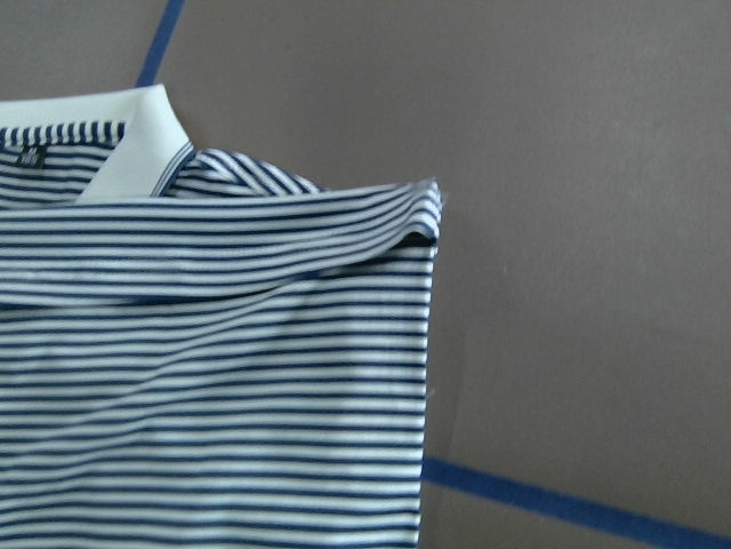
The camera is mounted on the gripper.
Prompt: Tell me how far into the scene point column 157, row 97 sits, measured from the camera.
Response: 277 millimetres.

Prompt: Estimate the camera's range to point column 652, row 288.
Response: 219 millimetres.

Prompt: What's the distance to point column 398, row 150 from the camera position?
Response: 252 millimetres.

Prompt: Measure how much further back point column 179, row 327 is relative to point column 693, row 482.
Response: 40 millimetres.

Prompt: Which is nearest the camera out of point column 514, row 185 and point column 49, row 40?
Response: Point column 514, row 185.

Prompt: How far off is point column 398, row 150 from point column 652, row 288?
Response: 127 millimetres.

